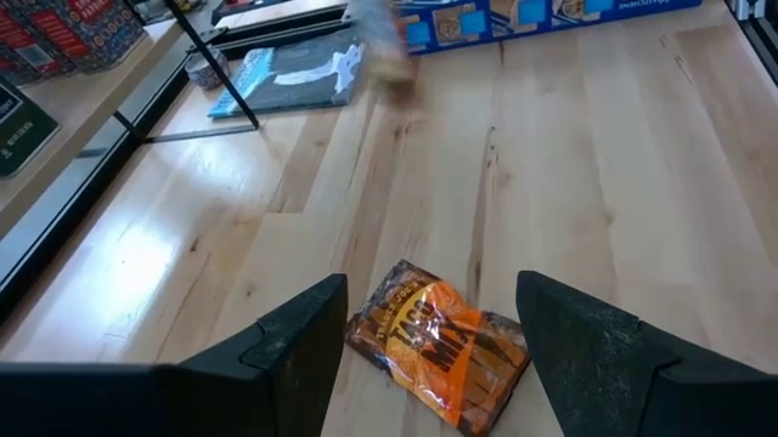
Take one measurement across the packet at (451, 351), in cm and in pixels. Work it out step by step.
Real span ≈ 12.3 cm
Edge pixels: (371, 294), (511, 393)
Apparent span = √((511 - 371)² + (393 - 294)²) = 171 px
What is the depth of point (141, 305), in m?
0.374
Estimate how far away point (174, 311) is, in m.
0.358
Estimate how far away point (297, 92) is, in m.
0.517
